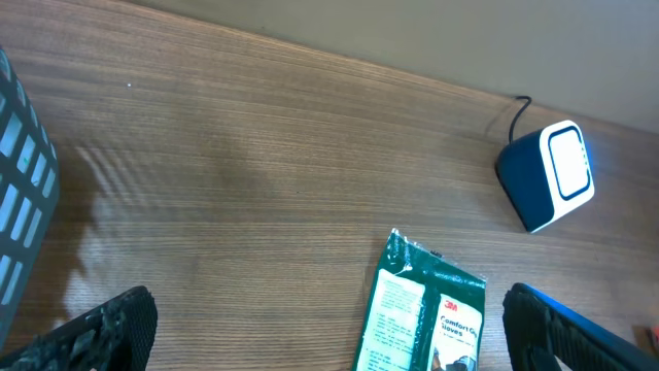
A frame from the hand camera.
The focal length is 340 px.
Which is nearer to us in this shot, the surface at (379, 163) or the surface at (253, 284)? the surface at (253, 284)
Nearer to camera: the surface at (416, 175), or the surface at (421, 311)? the surface at (421, 311)
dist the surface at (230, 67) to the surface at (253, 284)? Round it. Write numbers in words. ten inches
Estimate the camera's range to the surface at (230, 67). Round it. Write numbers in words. fifteen inches
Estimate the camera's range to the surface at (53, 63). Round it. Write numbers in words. thirteen inches
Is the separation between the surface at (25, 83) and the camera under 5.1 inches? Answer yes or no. no
